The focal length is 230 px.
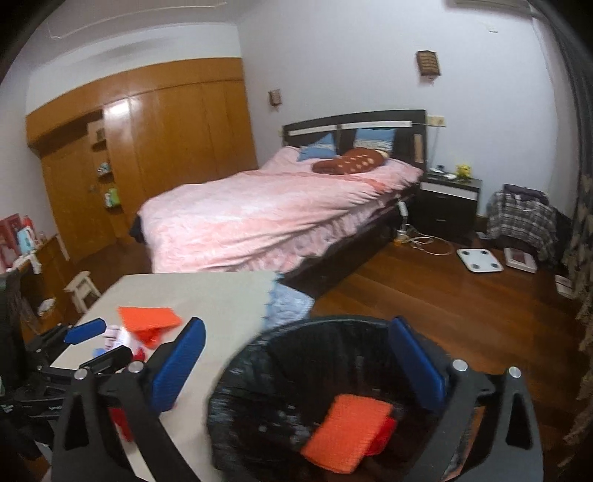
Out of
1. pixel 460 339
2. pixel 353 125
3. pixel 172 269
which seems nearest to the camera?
pixel 172 269

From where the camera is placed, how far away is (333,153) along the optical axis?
7.192ft

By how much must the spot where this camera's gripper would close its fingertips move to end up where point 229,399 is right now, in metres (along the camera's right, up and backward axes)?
(-0.084, -0.144, -0.101)

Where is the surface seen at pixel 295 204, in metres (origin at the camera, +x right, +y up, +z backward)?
(-0.003, 0.222, -1.024)

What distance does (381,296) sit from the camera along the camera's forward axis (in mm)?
1123

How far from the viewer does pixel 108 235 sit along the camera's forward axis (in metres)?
2.72

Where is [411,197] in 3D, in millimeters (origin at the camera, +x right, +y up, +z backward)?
(910, 437, -1613)

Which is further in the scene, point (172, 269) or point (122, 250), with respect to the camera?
point (122, 250)

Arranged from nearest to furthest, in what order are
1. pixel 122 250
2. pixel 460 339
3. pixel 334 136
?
pixel 460 339
pixel 334 136
pixel 122 250

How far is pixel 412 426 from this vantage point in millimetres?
237

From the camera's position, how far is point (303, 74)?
86.30 inches

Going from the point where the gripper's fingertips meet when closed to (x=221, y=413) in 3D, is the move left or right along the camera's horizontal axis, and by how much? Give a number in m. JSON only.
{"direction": "left", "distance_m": 0.089}

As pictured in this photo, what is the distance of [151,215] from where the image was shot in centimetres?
120.9

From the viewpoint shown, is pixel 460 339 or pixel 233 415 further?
pixel 460 339

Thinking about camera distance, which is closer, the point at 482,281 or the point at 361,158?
the point at 482,281

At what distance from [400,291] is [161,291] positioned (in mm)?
1099

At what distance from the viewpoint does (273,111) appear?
2868mm

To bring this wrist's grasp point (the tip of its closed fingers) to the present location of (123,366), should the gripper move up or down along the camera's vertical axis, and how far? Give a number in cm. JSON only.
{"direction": "down", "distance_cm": 5.5}

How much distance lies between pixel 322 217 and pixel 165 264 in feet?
2.34

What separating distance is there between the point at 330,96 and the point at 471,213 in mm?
1921

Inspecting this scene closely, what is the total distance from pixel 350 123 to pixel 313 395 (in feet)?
7.87

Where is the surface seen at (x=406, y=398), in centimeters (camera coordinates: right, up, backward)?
(18.4, -24.2, -29.1)

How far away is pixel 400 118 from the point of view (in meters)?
1.65

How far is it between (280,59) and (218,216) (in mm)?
2858

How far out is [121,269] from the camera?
1.96 metres

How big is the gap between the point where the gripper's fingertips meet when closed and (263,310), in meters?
0.33

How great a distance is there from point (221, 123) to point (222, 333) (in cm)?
358.7
